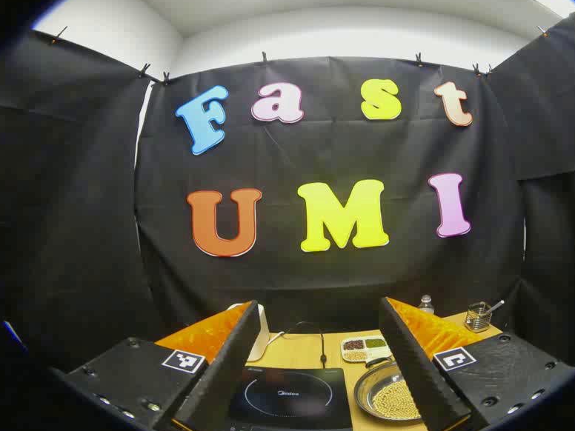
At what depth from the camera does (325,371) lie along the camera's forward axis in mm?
511

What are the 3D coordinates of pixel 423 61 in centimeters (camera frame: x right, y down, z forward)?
(69.8, -94.1, 85.9)

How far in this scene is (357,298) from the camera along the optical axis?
891 mm

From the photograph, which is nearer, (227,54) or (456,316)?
(456,316)

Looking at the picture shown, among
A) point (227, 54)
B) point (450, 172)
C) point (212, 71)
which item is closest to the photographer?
point (450, 172)

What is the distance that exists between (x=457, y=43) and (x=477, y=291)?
5.515ft

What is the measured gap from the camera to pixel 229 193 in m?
0.960

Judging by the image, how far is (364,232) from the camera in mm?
898

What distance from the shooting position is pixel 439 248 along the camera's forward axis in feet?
2.738

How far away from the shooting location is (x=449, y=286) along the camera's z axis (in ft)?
2.664

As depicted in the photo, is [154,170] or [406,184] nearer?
[406,184]

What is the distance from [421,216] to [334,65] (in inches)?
35.32

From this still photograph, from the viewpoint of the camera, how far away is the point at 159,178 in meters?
0.988

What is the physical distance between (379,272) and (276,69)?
115.0 centimetres

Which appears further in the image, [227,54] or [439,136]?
[227,54]

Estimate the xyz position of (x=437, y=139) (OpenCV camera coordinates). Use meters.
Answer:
(0.652, -0.377, 0.840)

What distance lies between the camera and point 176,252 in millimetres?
967

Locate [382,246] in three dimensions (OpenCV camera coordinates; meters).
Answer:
(0.375, 0.148, 0.883)

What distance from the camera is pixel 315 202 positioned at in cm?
92.0

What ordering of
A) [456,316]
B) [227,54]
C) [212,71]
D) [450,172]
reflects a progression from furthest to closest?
1. [227,54]
2. [212,71]
3. [450,172]
4. [456,316]

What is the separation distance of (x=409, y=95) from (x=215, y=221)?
3.560ft

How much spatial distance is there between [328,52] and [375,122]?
577mm

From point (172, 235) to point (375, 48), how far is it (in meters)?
1.484
